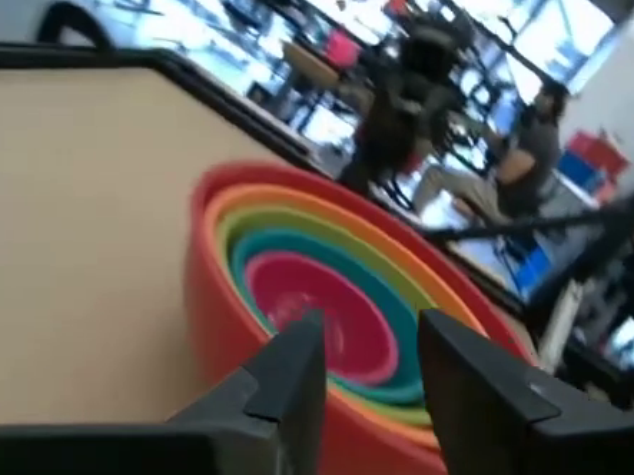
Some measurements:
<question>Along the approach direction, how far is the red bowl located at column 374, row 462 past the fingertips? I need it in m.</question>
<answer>About 0.059 m, forward only.</answer>
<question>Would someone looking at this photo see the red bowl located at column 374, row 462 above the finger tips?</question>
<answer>No.</answer>
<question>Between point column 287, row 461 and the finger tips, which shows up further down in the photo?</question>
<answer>Point column 287, row 461 is further down in the photo.</answer>
